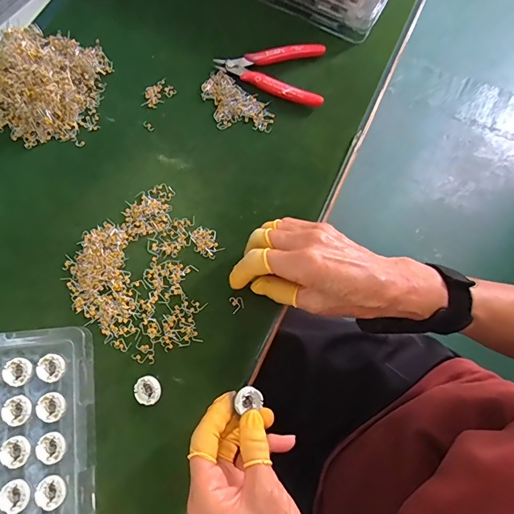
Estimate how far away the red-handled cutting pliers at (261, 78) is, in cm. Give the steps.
Opposite edges: (213, 59), (323, 102)
True span parallel to the image plane ≈ 13.2 cm
Apparent span = √((323 - 213)² + (102 - 59)²) = 118 px
Focal length ≈ 380 px
Depth = focal length · true span / apparent span = 380 · 13.2 / 118 = 42.5 cm
